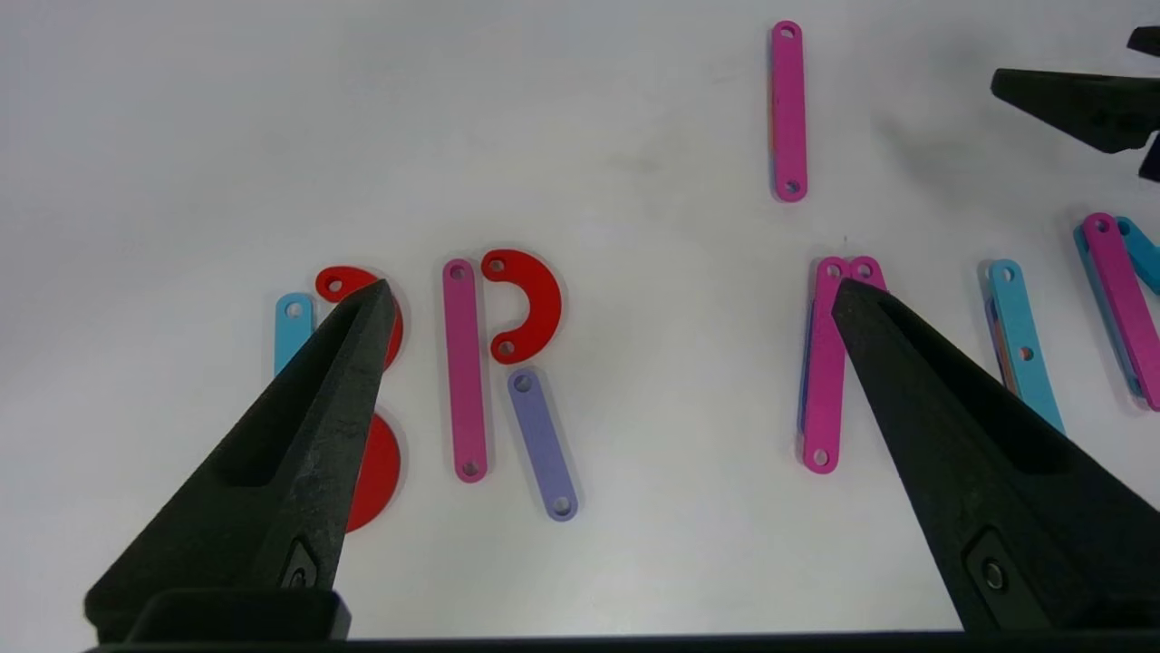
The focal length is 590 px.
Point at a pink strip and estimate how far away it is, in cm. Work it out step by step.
Location: (465, 373)
Endpoints: (458, 258), (472, 482)
Span in the image = √((472 - 458)² + (482 - 258)²) = 224 px
True span ≈ 13.0 cm
Distance = focal length × true span / span in the image = 590 × 13.0 / 224 = 34.2 cm
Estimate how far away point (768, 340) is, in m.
0.355
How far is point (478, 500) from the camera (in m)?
0.325
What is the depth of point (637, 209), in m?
0.371
